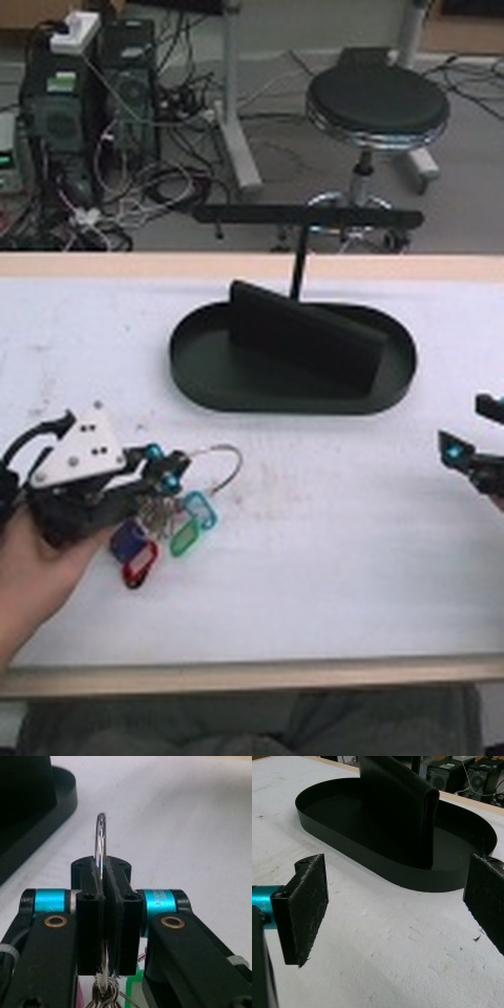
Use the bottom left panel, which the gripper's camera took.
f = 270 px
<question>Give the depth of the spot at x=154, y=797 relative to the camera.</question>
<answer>37.9 cm</answer>
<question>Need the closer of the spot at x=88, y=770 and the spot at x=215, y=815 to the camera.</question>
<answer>the spot at x=215, y=815</answer>
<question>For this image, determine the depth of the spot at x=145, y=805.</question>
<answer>36.5 cm</answer>
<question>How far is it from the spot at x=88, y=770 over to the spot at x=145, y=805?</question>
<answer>14.7 cm</answer>
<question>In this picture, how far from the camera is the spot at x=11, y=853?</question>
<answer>25.6 cm</answer>
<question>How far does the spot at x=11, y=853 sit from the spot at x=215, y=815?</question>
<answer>24.3 cm</answer>
